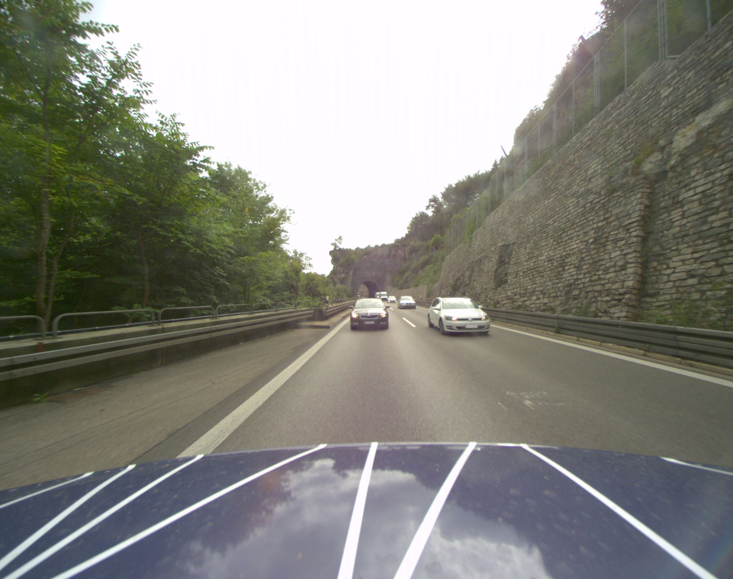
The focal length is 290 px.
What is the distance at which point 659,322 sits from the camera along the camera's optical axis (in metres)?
6.47

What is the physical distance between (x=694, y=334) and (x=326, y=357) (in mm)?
8352

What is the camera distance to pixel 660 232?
779 cm

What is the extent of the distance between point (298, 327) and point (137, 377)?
8042mm

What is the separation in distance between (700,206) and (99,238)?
16.7 metres

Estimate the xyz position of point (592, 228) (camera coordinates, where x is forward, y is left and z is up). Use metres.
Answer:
(10.09, -7.99, 2.15)

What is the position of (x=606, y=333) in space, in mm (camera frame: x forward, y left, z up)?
(7763, -6613, -1231)

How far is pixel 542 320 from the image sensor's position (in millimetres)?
11010

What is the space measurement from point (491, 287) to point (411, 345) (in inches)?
429

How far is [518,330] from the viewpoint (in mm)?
12538

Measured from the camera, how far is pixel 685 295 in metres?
6.79

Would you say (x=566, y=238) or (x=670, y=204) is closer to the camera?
(x=670, y=204)

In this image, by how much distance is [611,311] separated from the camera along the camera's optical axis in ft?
27.8

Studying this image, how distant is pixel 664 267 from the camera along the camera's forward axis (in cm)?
747

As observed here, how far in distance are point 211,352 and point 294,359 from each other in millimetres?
2586

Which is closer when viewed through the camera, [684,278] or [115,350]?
[115,350]

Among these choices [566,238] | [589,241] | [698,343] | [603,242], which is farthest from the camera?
[566,238]

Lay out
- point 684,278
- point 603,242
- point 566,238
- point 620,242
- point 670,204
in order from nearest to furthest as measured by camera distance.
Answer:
point 684,278, point 670,204, point 620,242, point 603,242, point 566,238

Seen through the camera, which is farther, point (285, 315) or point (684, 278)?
point (285, 315)

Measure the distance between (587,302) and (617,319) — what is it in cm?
143

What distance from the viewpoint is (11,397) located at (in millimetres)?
4365

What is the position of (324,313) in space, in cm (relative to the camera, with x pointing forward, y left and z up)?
(1631, 235, -138)

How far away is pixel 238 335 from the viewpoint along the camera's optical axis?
9.37 m
